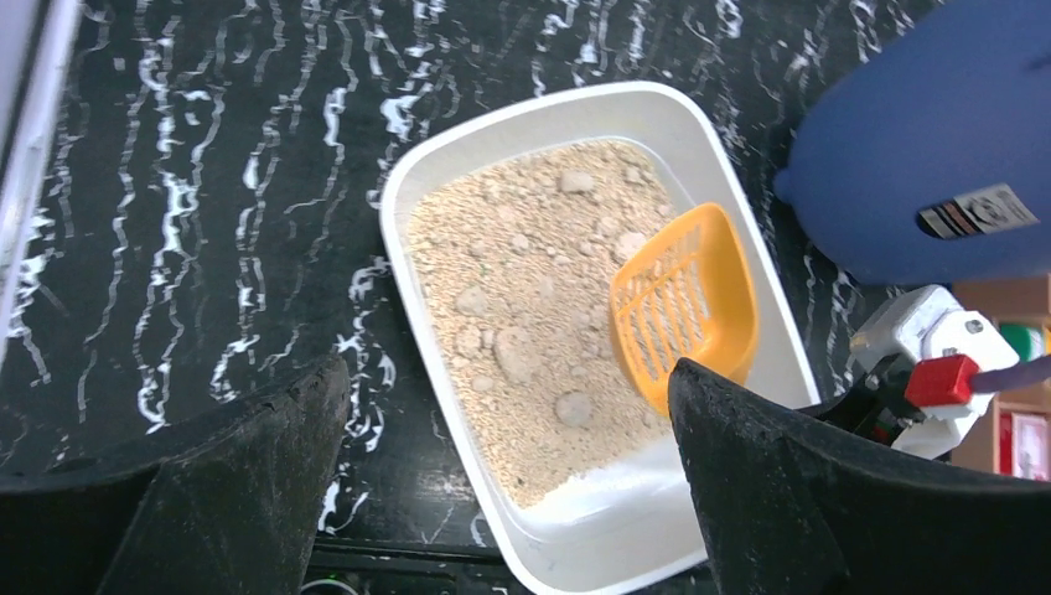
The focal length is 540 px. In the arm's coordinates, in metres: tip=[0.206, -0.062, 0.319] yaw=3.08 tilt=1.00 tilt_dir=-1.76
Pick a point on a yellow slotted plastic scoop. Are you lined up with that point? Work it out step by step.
Yellow slotted plastic scoop: at (684, 310)
Where the gripper would land, going straight down: (443, 364)
Offset right in the image: about 0.144 m
Offset up in the image: about 0.034 m
Image right, in the arm's axes = (cos(yaw), sin(yaw)) = (cos(3.08), sin(3.08)) = (-0.998, 0.062)
Image up, in the arm's axes = (-sin(yaw), cos(yaw)) = (-0.062, -0.998)
Move = offset right * image right + offset up * image up = 0.144 * (-0.998, 0.062) + 0.034 * (-0.062, -0.998) = (-0.146, -0.025) m
New position = tip + move = (0.206, -0.062) + (-0.146, -0.025) = (0.060, -0.087) m
Length of the move = sqrt((-0.146)^2 + (-0.025)^2) = 0.148 m
Lined up (within 0.02 m)? 0.148 >= 0.02, so no
